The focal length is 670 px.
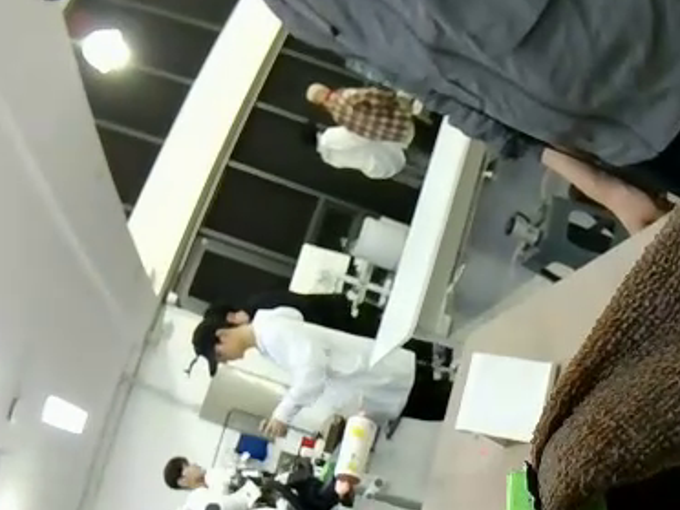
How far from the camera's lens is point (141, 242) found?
5.741m

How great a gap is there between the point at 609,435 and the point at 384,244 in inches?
193.87

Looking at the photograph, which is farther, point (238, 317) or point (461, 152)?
point (238, 317)

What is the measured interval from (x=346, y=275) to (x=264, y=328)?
9.406 feet

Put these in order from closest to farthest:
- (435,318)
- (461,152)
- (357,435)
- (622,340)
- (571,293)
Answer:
(622,340), (571,293), (357,435), (435,318), (461,152)

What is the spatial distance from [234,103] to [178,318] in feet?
6.792

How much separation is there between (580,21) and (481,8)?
102 mm

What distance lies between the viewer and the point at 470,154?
2.121m

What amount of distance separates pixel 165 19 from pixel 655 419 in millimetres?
6870

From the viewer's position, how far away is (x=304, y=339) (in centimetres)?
244.6

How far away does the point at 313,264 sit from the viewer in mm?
5315

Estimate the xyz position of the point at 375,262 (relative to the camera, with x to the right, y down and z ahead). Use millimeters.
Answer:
(271, 54, 5137)

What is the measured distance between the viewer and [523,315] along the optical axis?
99.3 centimetres

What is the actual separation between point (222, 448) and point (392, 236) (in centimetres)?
236.3

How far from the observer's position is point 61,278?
3.617m

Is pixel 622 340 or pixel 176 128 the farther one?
pixel 176 128

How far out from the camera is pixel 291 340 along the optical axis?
2.442m

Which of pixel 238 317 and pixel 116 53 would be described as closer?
pixel 238 317

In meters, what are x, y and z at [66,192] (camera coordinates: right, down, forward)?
(-1.468, -0.351, 3.387)

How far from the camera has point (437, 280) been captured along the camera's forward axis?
194.5 centimetres

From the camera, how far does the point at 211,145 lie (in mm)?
6060

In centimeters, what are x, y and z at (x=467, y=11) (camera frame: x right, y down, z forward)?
(12.6, -25.5, 65.8)

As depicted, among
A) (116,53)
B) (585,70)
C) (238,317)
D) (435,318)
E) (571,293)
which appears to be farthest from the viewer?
(116,53)
